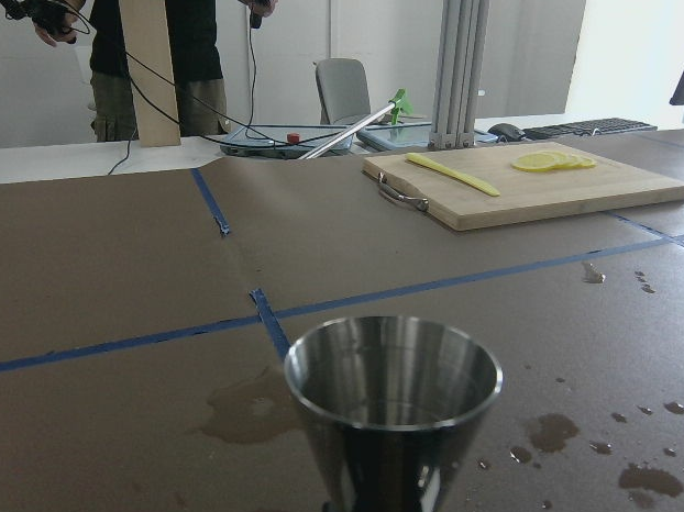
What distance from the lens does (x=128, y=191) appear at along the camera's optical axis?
602mm

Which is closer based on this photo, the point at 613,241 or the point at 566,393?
the point at 566,393

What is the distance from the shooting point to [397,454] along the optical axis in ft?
0.50

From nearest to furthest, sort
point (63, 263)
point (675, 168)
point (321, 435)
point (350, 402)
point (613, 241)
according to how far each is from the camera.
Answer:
point (321, 435), point (350, 402), point (63, 263), point (613, 241), point (675, 168)

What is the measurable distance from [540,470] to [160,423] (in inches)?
7.46

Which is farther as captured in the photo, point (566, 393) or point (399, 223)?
point (399, 223)

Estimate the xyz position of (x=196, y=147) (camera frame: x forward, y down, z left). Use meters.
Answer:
(1.235, -0.261, 0.351)

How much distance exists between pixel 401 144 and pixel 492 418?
0.95m

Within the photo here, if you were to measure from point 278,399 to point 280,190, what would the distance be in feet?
1.21

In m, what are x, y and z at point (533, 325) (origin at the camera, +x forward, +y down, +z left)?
(0.354, 0.048, -0.133)

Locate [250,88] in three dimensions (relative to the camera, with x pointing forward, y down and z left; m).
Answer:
(2.525, -0.826, 0.452)

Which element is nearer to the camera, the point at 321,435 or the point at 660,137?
the point at 321,435

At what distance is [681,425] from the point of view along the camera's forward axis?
26.7 cm

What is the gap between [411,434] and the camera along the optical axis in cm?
15.0

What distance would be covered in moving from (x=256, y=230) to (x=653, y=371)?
0.35m

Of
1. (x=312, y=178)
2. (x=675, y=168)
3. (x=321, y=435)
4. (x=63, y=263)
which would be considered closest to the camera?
(x=321, y=435)

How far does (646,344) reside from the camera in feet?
1.10

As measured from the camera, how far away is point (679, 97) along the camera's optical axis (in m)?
1.08

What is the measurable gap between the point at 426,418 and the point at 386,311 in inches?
6.72

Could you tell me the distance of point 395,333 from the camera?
20.7 cm

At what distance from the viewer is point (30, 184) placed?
620mm

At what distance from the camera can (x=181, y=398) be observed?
11.09 inches

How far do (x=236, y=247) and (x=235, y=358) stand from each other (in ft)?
0.55
